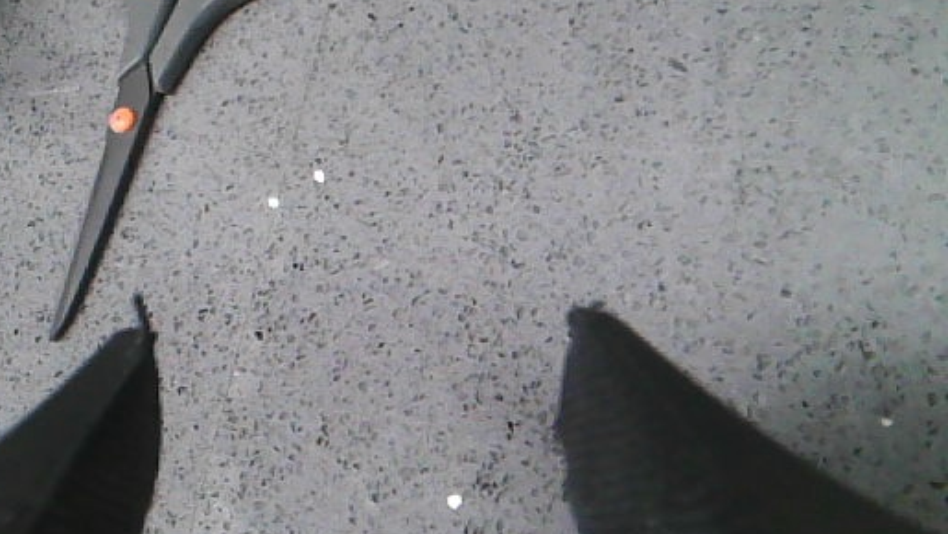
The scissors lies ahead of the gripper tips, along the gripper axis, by 23.9 cm.
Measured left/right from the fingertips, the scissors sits 6.8 cm left.
